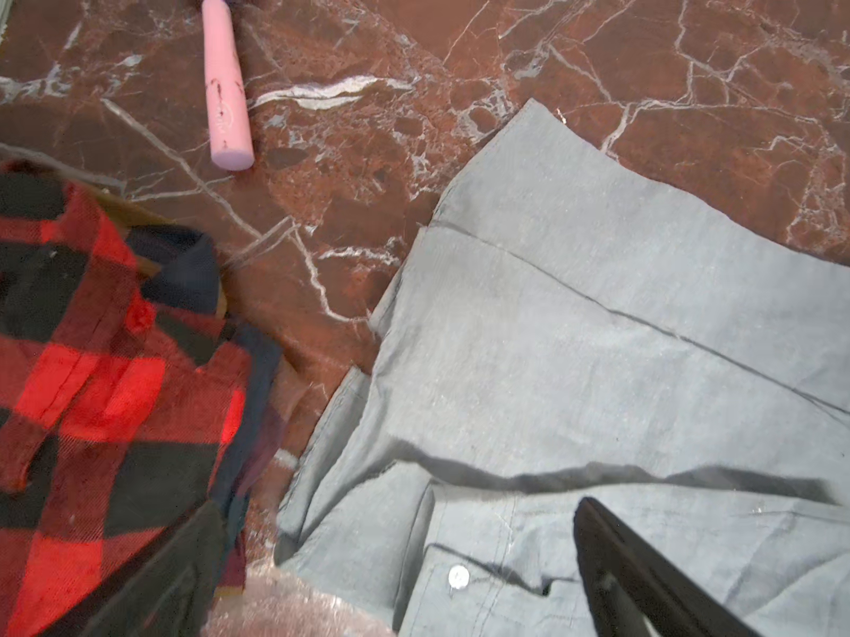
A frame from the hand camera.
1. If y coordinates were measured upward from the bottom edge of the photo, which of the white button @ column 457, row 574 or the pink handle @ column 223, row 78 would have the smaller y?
The white button
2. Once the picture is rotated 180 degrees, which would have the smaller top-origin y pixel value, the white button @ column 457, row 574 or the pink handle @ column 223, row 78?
The white button
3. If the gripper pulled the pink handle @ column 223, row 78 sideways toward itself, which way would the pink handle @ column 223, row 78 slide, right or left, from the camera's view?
Right
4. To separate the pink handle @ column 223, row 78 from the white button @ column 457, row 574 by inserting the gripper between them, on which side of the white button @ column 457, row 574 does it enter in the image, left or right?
Left
